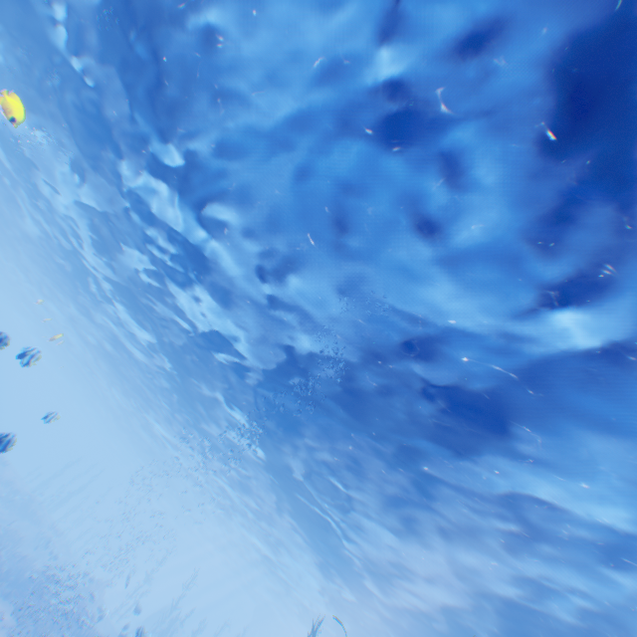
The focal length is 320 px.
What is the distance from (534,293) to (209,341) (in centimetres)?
1373

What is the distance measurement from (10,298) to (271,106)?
6436 cm

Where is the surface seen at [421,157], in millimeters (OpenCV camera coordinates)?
(2020, -3152, 6246)

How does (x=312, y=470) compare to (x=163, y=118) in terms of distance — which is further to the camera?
(x=312, y=470)

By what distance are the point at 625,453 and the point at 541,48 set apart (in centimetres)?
776

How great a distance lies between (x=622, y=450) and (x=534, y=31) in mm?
7938

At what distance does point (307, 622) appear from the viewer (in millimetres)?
36594

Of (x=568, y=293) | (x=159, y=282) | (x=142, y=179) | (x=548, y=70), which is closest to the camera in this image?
(x=548, y=70)

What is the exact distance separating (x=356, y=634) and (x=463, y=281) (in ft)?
109

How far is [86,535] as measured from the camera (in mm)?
69500

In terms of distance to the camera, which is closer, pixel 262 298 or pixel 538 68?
pixel 538 68

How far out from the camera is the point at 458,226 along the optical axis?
21.2ft

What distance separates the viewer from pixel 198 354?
17.4 metres

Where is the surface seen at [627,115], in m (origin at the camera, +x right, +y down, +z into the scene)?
(4.33, -2.84, 4.46)

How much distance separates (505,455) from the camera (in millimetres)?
8555

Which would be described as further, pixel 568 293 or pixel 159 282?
pixel 159 282

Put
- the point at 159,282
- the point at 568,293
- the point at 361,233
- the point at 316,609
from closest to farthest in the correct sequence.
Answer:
the point at 568,293 < the point at 361,233 < the point at 159,282 < the point at 316,609

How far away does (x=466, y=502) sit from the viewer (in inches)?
409

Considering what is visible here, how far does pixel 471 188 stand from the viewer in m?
6.00

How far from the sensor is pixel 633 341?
568 centimetres

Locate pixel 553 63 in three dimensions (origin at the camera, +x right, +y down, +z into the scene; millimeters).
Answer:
(3421, -3710, 4629)

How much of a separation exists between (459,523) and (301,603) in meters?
32.6

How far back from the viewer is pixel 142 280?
1697cm
